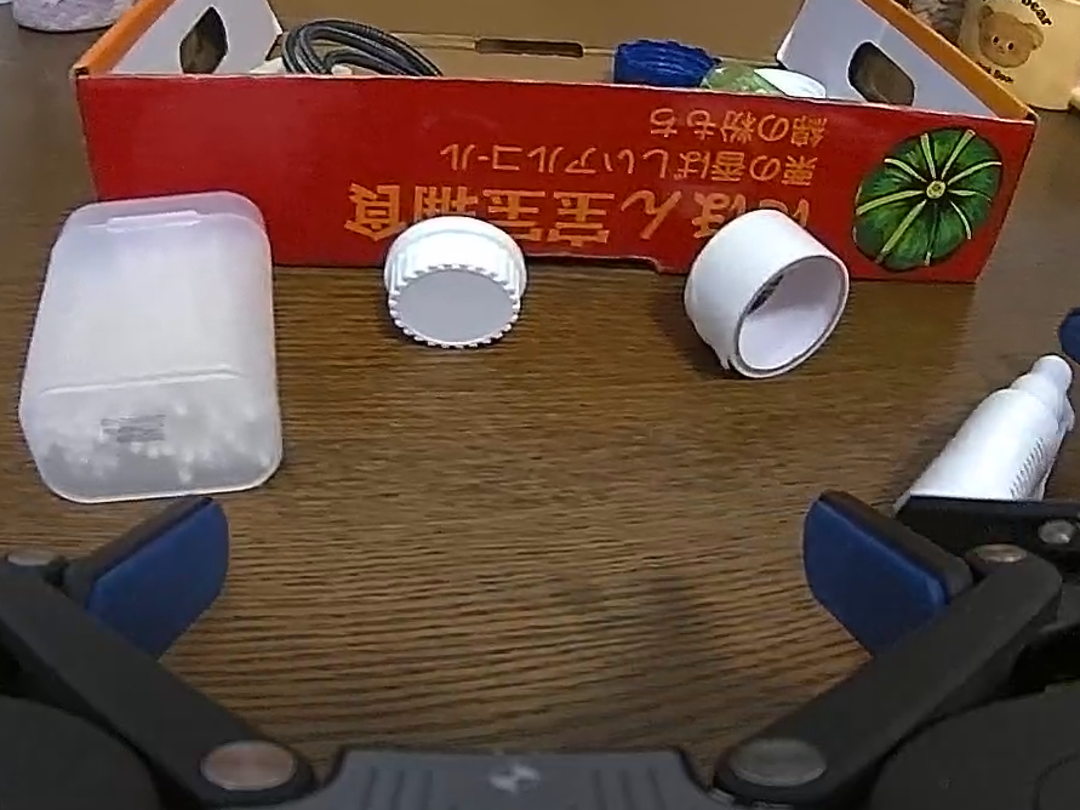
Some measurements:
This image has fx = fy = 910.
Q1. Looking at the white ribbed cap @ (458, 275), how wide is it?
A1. 39 mm.

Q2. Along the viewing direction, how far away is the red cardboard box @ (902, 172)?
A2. 287 mm.

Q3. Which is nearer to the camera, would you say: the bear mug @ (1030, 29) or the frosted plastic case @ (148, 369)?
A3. The frosted plastic case.

